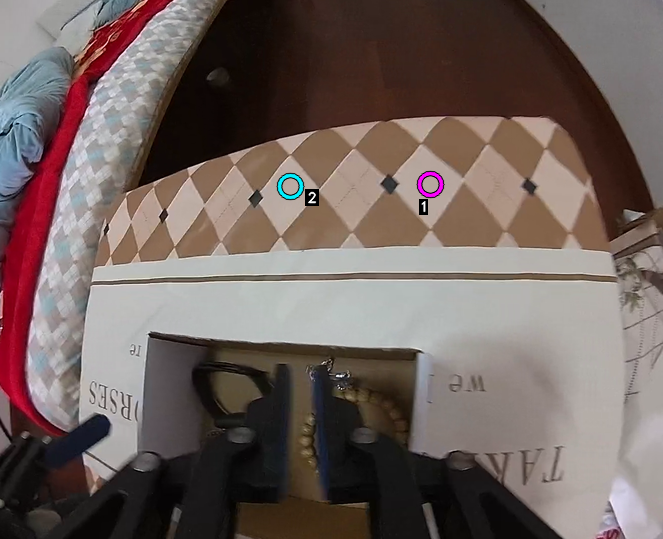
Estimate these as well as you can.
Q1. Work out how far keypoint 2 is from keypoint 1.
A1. 11.9 centimetres.

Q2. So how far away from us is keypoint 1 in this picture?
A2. 23.5 centimetres.

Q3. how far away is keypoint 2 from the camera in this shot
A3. 26.8 centimetres.

